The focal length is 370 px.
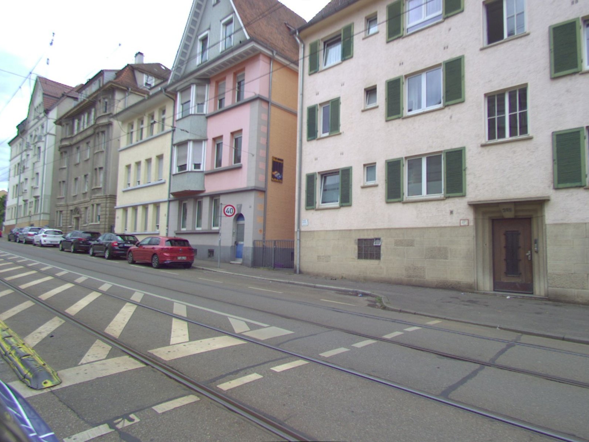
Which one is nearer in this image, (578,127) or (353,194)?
(578,127)

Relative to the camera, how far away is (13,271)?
16.0 metres

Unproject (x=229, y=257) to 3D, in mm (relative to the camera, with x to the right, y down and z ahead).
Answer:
(-3324, 1828, 19203)

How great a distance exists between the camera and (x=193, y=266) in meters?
17.2

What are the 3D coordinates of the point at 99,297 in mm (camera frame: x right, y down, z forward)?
(-5123, 1962, 9881)

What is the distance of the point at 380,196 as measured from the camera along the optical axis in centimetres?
1319

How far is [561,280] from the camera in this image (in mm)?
9212

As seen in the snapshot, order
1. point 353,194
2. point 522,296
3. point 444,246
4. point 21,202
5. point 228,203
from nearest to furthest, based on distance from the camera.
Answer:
1. point 522,296
2. point 444,246
3. point 353,194
4. point 228,203
5. point 21,202

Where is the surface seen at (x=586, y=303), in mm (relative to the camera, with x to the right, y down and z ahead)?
(7260, 1989, 8875)

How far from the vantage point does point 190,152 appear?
2173 centimetres

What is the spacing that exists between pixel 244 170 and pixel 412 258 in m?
10.1

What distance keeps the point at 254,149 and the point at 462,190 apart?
1062 centimetres

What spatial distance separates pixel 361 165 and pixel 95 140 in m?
30.8

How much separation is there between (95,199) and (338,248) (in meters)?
27.8

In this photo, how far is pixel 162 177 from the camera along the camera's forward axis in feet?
84.3

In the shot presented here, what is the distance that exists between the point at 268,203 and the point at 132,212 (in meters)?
14.1

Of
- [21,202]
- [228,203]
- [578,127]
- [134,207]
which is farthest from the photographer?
[21,202]

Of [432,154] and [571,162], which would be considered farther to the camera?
[432,154]

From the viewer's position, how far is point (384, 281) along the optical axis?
505 inches

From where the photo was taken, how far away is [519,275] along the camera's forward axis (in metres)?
11.6

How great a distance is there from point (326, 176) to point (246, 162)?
5346mm

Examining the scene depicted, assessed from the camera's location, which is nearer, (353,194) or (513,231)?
(513,231)

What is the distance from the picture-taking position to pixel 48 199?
153 feet
